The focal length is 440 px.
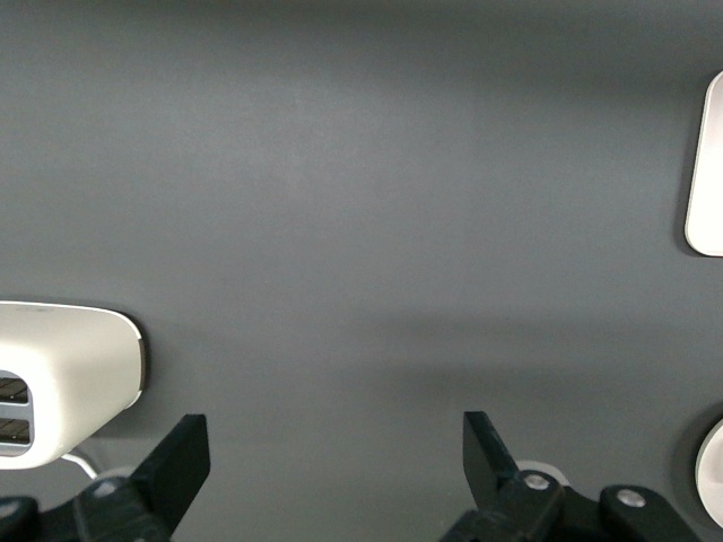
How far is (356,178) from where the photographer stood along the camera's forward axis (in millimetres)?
534

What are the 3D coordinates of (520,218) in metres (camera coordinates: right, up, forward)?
(0.191, 0.071, 0.537)

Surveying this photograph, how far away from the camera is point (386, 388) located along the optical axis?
574mm

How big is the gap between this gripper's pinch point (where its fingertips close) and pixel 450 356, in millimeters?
421

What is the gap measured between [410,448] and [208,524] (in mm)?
306

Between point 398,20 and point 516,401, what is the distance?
494 mm

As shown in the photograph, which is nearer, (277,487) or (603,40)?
(603,40)

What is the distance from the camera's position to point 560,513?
0.097 m

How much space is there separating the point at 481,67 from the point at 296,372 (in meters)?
0.440

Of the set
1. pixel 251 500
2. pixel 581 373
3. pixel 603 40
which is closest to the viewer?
pixel 603 40

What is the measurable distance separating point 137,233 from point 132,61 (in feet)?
0.674

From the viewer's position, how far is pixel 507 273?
547 mm

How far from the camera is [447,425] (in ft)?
1.901

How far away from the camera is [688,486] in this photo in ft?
1.921

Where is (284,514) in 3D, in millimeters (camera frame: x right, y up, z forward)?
(-113, -332, 605)

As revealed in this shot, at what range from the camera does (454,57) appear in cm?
51.1

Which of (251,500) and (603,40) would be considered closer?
(603,40)

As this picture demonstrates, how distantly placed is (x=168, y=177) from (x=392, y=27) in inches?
12.75

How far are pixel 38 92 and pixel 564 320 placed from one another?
2.321ft

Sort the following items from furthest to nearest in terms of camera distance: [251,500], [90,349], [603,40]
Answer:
[251,500] → [603,40] → [90,349]

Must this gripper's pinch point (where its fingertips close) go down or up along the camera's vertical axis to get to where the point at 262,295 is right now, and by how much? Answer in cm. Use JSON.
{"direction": "up", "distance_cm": 3.7}

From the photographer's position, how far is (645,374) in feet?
1.848

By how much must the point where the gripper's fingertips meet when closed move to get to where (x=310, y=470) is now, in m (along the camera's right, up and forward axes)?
(-0.065, -0.203, 0.430)

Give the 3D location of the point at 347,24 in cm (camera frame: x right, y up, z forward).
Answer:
(-2.1, 29.4, 50.8)

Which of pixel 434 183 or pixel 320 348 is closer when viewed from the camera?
pixel 434 183

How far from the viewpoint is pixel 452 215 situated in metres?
0.538

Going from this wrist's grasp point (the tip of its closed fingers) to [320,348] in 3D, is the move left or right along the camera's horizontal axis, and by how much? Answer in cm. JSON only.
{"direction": "left", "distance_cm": 4.8}
